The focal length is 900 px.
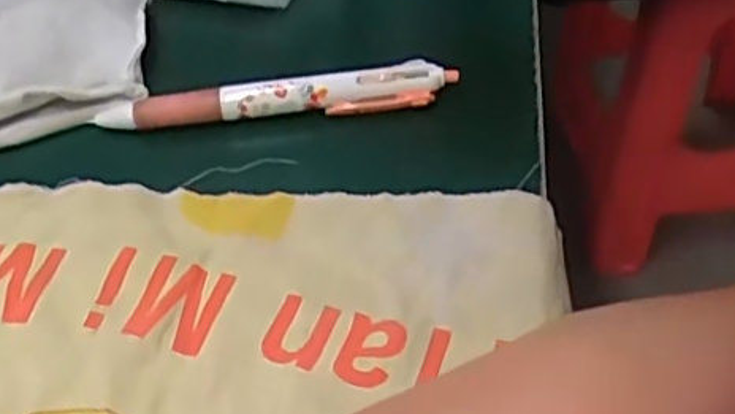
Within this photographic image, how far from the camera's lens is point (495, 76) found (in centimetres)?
37.8

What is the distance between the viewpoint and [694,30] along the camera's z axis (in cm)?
101.6

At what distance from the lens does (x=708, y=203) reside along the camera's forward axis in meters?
1.21

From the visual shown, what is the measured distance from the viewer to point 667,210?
1213 mm

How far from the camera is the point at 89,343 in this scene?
11.09 inches

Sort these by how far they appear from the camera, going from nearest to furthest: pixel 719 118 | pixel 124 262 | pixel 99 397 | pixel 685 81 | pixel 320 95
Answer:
1. pixel 99 397
2. pixel 124 262
3. pixel 320 95
4. pixel 685 81
5. pixel 719 118

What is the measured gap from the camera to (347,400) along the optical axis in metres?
0.26

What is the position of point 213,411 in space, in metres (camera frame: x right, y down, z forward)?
(-0.046, 0.061, 0.265)

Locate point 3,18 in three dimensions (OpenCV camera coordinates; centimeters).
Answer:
(-15.9, -8.2, 38.6)

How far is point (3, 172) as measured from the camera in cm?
34.2

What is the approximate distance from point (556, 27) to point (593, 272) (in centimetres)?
41.8

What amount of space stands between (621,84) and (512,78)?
76.0 centimetres

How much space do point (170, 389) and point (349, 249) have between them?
7.5 centimetres

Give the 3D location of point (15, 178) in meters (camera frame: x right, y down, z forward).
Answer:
(-0.135, -0.011, 0.339)

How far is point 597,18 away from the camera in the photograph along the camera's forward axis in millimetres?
991

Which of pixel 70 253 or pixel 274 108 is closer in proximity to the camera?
pixel 70 253

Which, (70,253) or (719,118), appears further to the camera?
(719,118)

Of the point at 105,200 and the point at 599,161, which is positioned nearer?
the point at 105,200

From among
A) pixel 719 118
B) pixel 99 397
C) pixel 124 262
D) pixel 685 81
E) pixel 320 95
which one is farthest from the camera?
pixel 719 118

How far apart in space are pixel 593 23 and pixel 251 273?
2.580 ft

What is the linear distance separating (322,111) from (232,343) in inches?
4.47

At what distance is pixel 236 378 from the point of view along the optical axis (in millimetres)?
272

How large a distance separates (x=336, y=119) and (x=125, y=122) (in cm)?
8.4
